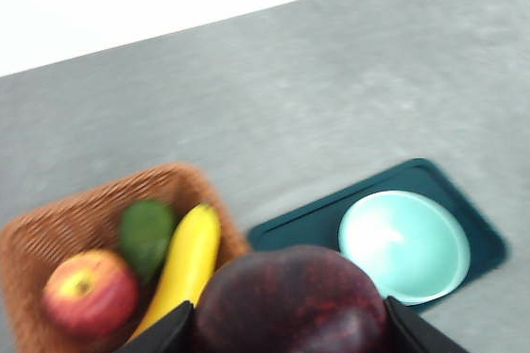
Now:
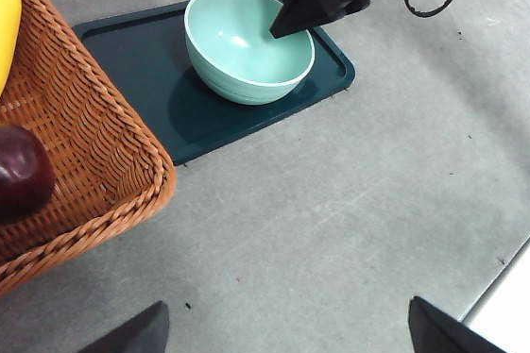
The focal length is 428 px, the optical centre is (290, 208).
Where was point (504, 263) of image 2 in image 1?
out of view
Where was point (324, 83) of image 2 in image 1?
[475, 266]
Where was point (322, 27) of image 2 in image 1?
[474, 199]
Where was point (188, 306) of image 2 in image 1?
out of view
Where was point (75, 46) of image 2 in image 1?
hidden
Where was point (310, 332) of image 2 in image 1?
out of view
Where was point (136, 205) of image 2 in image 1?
out of view
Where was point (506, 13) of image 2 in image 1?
out of view
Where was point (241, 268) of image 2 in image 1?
out of view
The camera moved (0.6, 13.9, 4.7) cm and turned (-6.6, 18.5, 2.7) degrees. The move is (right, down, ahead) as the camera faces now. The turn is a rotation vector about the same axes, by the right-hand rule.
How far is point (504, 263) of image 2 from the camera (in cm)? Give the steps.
Same point in image 1: out of view, so can't triangulate
Depth: about 44.8 cm
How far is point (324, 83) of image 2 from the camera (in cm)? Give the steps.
Same point in image 1: (475, 266)
Lens distortion: small
Without the rotation = (475, 266) rotated by (6.6, -18.5, -2.7) degrees = (327, 208)
Disparity in y = 208 - 83 = 125 px
Pixels from centre = 208 - 208 = 0 px
Depth = (focal length * move down - pixels from centre * move ahead) / disparity = (428 * 13.9 - 0 * 4.7) / 125 = (5949.2 - 0) / 125 = 5949.2 / 125 = 47.6 cm
